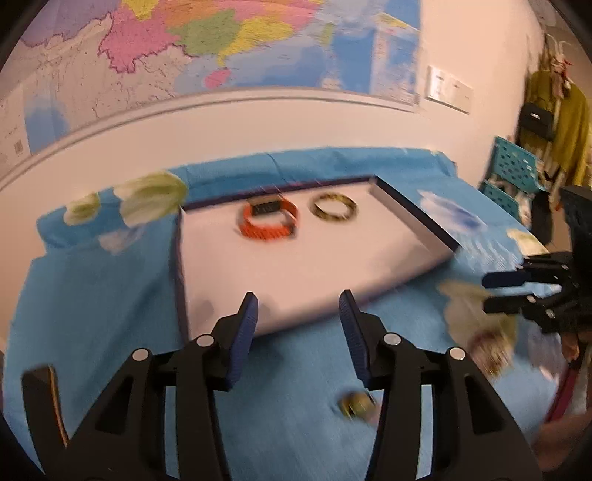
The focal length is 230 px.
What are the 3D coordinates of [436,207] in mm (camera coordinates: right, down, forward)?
(244, -55, 345)

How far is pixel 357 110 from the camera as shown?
0.371 metres

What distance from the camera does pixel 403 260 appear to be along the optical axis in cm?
24.5

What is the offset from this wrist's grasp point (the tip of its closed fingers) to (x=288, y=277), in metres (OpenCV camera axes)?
(-0.008, 0.002, 0.087)

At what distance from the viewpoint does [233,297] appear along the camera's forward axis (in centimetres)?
19.5

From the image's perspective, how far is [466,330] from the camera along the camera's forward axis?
0.554 ft

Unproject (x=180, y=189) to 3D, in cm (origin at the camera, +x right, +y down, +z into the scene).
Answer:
(-17.9, -7.5, 31.1)

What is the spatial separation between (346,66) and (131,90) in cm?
34.7

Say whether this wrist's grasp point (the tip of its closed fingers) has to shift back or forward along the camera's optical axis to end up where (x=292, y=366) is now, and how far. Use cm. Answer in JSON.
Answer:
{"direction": "forward", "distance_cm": 2.1}

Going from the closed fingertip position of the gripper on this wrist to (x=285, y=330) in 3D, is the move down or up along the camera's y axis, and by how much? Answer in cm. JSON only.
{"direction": "down", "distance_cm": 4.0}

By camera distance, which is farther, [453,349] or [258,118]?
[258,118]

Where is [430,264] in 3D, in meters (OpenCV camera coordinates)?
(0.132, 0.026, 0.198)

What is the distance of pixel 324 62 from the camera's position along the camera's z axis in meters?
0.290

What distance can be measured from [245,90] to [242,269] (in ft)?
0.855

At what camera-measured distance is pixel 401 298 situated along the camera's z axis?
0.665ft

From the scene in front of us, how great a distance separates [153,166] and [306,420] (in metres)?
0.371

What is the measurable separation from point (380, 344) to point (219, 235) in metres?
0.222

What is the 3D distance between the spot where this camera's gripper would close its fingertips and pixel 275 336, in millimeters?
61

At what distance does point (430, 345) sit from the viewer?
0.533 ft

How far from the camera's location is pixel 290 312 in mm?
189

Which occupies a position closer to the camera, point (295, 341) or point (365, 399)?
point (365, 399)

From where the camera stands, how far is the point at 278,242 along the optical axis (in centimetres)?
25.2

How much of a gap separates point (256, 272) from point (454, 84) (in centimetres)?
66.7

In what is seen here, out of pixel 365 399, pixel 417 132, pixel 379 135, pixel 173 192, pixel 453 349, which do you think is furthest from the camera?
pixel 417 132

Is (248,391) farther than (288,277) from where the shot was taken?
No

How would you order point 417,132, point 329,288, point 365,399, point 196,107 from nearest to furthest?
point 365,399 → point 329,288 → point 196,107 → point 417,132

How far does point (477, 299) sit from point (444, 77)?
53.2 cm
